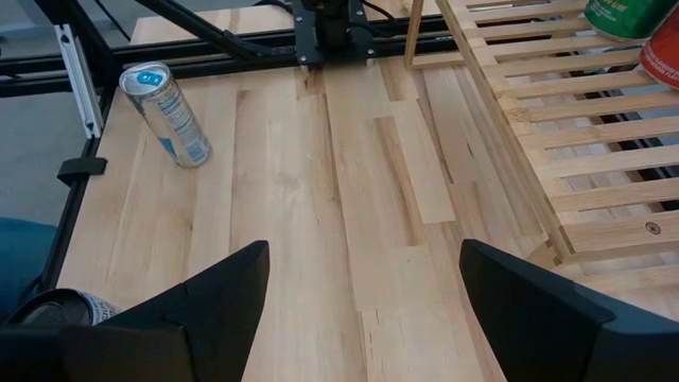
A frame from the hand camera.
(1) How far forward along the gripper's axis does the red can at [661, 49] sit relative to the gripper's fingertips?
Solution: 7.9 in in the pointing direction.
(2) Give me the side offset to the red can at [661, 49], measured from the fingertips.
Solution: Looks like 9.8 in right.
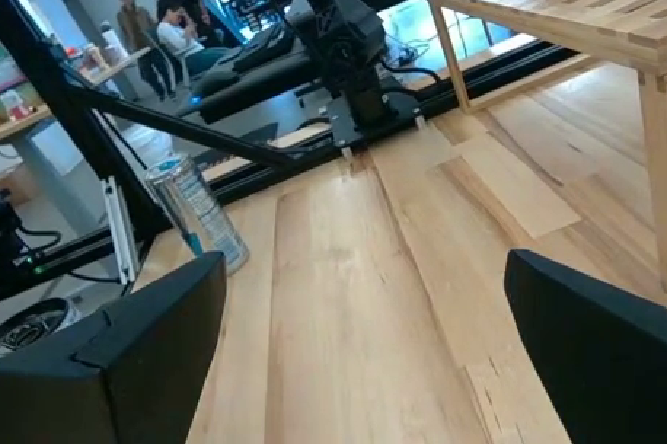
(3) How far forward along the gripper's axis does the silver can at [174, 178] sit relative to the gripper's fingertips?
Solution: 13.3 in in the pointing direction.
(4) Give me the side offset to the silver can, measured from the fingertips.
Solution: Looks like 6.3 in left.
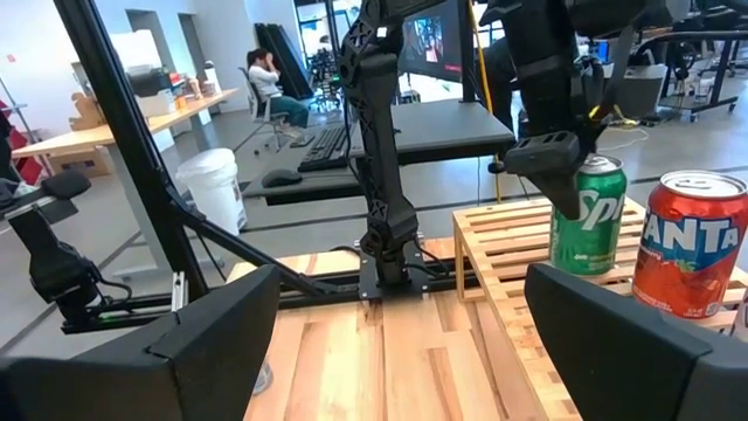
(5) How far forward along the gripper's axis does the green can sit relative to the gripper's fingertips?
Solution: 10.1 in in the pointing direction.
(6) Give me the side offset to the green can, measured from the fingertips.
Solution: Looks like 8.1 in right.
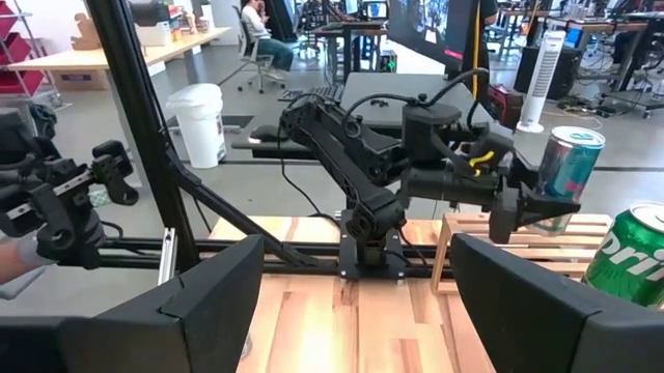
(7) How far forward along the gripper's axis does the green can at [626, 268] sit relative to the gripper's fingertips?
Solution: 7.1 in in the pointing direction.
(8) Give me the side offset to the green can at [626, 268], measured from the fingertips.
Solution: Looks like 10.9 in right.
